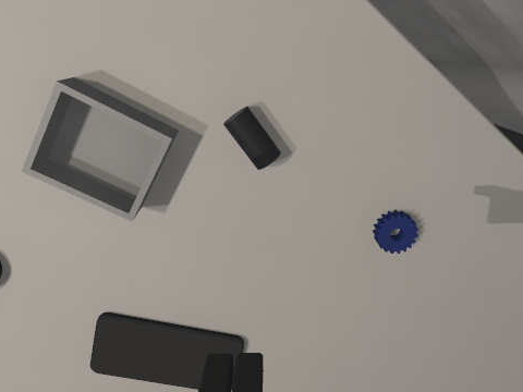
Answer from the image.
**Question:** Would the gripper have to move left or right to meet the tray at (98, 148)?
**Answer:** Left.

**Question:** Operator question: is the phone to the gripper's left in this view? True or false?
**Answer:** True.

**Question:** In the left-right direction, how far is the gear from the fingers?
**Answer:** Right: 12.8 cm.

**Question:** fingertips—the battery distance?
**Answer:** 27.2 cm.

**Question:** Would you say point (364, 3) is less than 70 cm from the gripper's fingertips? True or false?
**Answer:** True.

